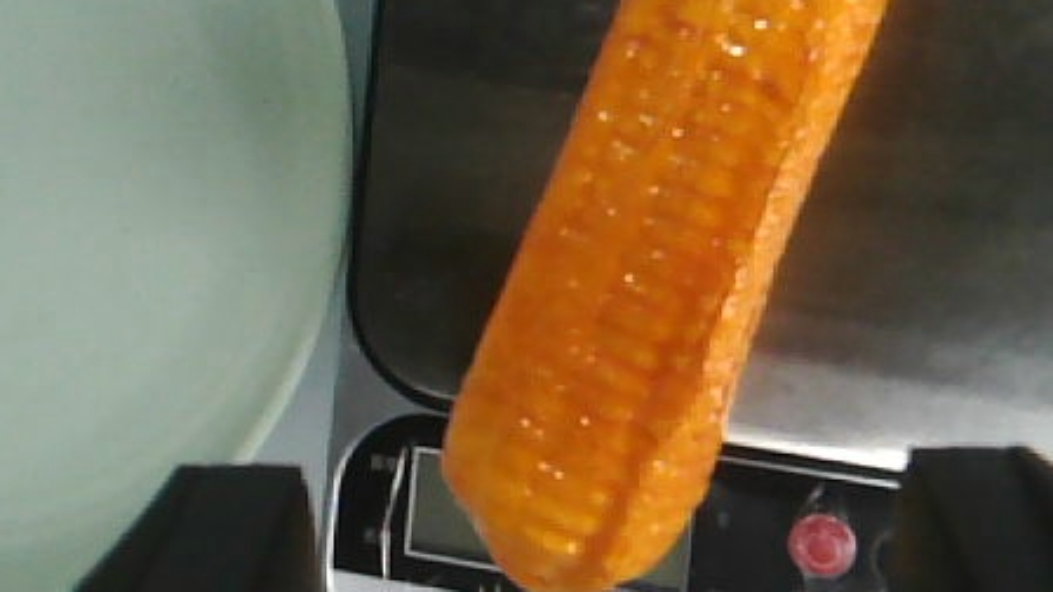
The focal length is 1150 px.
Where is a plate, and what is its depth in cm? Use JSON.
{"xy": [90, 66], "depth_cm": 25.0}
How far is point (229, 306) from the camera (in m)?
0.245
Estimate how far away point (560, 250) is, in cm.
16.5
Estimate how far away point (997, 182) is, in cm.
19.2
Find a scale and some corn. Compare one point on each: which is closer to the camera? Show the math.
Scale: pixel (967, 299), depth ≈ 19.4 cm
Corn: pixel (591, 412), depth ≈ 16.3 cm
Comparison: 16.3 < 19.4
Closer: corn
